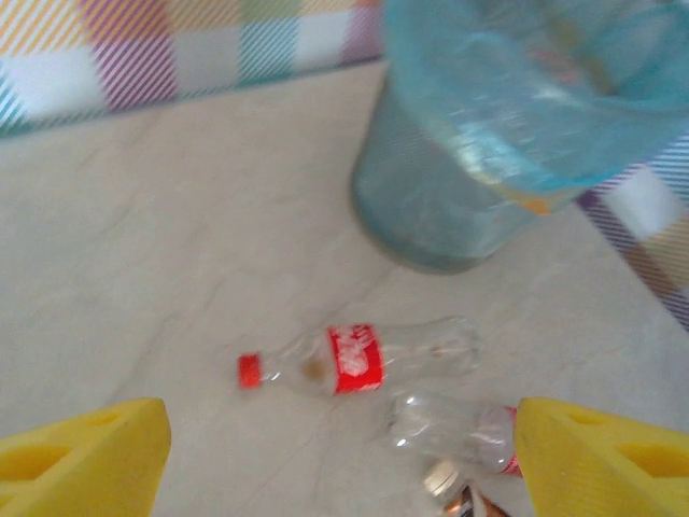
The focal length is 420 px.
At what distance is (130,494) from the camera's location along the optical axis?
7.7 cm

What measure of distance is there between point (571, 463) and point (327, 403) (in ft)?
1.189

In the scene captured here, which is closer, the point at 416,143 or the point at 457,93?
the point at 457,93

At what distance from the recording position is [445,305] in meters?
0.501

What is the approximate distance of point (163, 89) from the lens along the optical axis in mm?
547

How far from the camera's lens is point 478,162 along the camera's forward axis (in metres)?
0.311

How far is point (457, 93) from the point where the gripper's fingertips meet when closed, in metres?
0.258

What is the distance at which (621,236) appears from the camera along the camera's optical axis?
2.196ft

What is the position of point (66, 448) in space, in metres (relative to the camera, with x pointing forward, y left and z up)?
(0.068, 0.044, -0.031)

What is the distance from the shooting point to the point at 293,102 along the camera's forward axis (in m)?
0.598

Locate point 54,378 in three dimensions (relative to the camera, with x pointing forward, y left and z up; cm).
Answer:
(36.9, 25.1, -10.5)

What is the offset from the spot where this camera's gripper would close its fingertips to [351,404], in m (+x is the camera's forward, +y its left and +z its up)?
(0.327, -0.012, -0.108)

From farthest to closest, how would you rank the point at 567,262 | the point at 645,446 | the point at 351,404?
the point at 567,262, the point at 351,404, the point at 645,446

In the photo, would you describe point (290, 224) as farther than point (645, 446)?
Yes

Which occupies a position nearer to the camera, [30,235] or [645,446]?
[645,446]

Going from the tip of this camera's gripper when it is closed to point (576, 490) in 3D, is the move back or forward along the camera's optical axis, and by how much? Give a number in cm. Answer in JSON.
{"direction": "back", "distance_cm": 2.2}

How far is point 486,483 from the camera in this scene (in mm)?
414

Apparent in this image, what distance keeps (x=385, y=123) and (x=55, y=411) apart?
0.391 metres

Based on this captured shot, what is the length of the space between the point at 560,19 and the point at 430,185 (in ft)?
0.784

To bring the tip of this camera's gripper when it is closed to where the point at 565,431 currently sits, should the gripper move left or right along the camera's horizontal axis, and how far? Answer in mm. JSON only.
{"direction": "right", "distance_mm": 39}

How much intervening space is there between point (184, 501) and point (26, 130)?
0.450 m

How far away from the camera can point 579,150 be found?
0.938 ft

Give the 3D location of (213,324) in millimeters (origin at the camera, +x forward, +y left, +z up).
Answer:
(425, 125, -65)

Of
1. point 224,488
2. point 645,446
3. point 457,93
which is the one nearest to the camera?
point 645,446

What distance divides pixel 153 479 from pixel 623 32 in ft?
1.701

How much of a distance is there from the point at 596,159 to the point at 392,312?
0.257 meters

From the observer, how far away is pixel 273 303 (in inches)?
17.74
